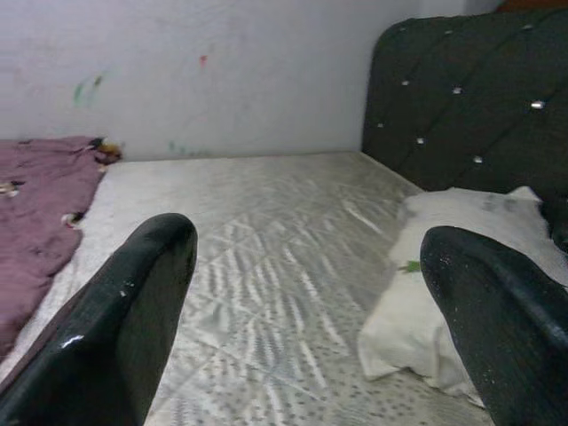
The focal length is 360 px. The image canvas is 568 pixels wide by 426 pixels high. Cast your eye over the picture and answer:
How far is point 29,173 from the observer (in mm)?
1161

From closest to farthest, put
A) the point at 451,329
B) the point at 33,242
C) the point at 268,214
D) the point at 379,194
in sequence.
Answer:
the point at 451,329, the point at 33,242, the point at 268,214, the point at 379,194

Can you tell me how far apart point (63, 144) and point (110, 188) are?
32.6 centimetres

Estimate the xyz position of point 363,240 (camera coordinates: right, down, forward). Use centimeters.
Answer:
(20.1, 7.3, 95.1)

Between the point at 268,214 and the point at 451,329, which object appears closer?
the point at 451,329

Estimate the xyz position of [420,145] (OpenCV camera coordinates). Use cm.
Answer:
(46.7, -23.5, 126.6)

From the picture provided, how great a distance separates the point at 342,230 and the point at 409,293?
1.394 feet

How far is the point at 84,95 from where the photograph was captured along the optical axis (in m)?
1.313

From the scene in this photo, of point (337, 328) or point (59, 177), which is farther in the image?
point (59, 177)

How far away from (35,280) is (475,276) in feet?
2.758

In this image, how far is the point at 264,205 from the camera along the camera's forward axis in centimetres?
110.9

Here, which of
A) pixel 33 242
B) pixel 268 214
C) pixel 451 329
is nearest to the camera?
pixel 451 329

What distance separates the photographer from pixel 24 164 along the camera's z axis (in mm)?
1202

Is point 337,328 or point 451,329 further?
point 337,328

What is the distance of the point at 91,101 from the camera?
132.7 centimetres

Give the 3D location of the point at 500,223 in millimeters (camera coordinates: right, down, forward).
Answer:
(411, 21, 695)

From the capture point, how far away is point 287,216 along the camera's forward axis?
1.054 meters

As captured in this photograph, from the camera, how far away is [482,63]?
3.286ft

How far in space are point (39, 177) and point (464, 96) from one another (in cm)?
133.5

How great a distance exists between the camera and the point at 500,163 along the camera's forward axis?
968mm

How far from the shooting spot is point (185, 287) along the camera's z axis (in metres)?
0.099

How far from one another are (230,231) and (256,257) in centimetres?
14.5

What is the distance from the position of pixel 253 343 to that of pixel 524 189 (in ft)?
2.491
